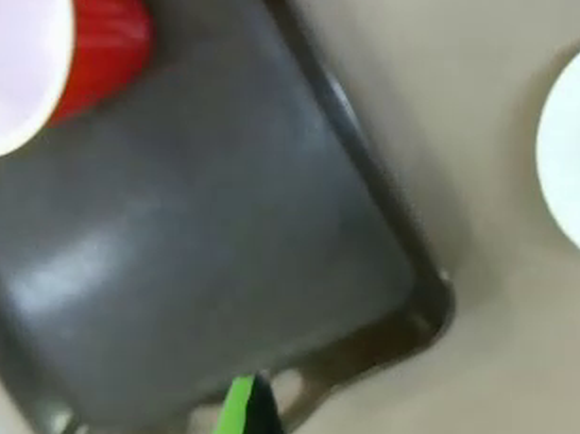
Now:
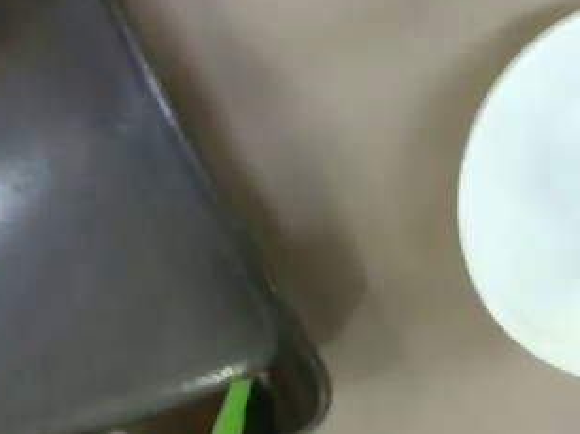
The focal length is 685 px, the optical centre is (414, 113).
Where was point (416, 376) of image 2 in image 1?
[506, 304]
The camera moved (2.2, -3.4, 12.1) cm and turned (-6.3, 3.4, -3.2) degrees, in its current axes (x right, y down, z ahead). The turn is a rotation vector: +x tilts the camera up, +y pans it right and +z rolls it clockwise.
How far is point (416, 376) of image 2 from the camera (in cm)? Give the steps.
Same point in image 1: (506, 304)
Lens distortion: too large to triangulate
Depth by eye ≈ 24.2 cm
